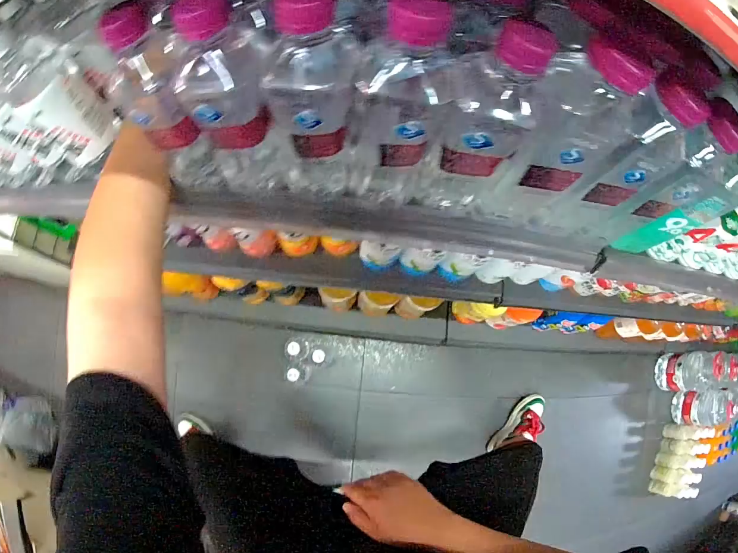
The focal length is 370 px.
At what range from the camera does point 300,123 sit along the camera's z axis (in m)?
0.210

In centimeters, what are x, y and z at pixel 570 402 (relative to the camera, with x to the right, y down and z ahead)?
(74.8, 46.4, 115.1)

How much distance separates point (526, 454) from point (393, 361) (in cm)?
53.5

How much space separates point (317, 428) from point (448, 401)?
0.417m

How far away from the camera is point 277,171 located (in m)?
0.289

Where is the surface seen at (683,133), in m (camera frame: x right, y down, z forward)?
(0.200, -0.093, 0.155)

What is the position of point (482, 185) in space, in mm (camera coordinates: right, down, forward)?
(90, -73, 276)

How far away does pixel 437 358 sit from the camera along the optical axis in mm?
1114

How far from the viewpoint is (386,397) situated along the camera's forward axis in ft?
3.515

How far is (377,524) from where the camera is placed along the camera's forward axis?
339 millimetres

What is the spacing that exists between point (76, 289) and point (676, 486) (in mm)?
1760

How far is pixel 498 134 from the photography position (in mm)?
201

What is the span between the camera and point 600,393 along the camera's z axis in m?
1.147

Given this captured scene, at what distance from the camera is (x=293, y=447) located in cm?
100.9

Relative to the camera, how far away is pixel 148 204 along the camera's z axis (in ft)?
0.841
